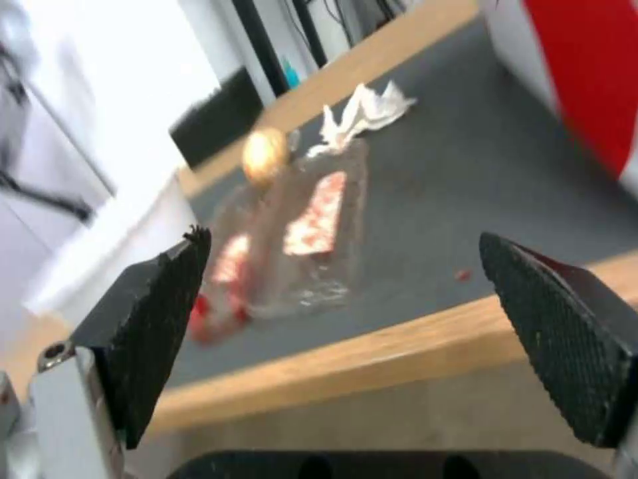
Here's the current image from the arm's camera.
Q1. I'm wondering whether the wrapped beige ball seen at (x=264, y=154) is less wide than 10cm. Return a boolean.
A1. true

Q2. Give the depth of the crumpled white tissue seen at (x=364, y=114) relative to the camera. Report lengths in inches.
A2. 16.6in

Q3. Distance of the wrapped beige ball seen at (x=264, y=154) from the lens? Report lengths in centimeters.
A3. 47.6cm

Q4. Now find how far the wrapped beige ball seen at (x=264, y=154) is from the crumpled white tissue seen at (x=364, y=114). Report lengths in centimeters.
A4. 15.3cm

